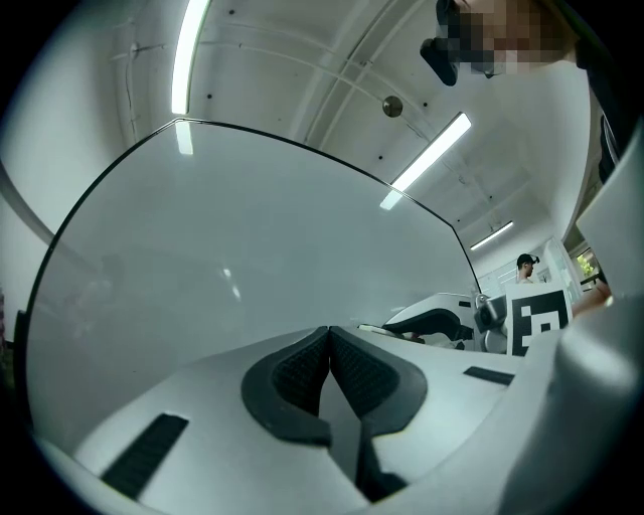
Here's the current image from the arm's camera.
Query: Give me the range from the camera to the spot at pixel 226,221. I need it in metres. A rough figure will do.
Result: 0.19 m
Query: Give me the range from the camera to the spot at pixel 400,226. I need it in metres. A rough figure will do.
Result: 0.38 m
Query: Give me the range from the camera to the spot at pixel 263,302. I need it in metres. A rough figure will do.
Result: 0.16 m
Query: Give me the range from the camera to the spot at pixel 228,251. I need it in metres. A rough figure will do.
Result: 0.17 m
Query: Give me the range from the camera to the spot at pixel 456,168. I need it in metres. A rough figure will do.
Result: 1.78 m
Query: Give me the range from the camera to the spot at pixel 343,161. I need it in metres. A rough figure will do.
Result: 0.43 m
